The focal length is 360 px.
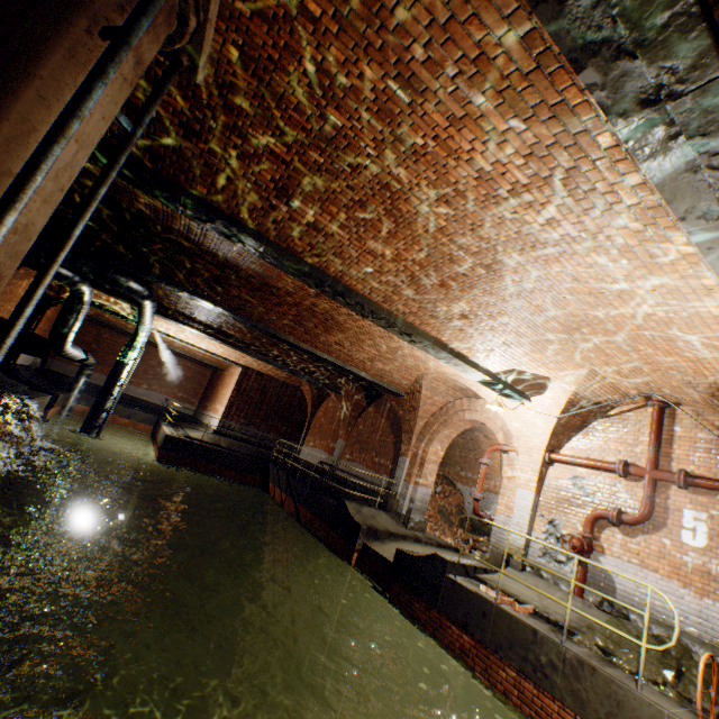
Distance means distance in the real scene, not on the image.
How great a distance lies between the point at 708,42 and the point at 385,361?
956 cm

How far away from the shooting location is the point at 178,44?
3.20 metres

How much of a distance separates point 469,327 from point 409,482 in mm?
7717

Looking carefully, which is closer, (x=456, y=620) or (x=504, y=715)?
(x=504, y=715)

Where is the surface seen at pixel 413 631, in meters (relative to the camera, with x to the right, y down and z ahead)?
(1.18, 5.88, 7.76)

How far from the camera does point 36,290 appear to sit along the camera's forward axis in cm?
278

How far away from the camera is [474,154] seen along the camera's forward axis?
347 centimetres

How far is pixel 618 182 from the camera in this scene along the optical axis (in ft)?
10.0

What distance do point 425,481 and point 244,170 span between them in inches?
440

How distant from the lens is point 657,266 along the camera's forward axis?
386cm

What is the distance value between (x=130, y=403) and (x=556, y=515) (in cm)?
2628

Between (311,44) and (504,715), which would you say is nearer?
(311,44)

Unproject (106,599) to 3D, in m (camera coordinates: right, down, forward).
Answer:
(-8.46, 8.01, 12.00)

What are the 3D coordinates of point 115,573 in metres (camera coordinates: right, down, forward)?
(-9.01, 7.89, 13.25)

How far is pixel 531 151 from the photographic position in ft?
10.3

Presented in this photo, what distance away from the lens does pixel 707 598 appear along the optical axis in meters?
6.07

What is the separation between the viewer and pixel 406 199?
445cm

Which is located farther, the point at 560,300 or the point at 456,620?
the point at 456,620

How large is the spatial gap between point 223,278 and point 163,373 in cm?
2129

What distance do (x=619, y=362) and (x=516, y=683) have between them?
226 inches

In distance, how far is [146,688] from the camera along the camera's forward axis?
29.2ft

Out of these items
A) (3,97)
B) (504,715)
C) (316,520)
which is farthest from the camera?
(316,520)

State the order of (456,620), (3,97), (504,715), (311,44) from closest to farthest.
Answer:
(3,97), (311,44), (504,715), (456,620)
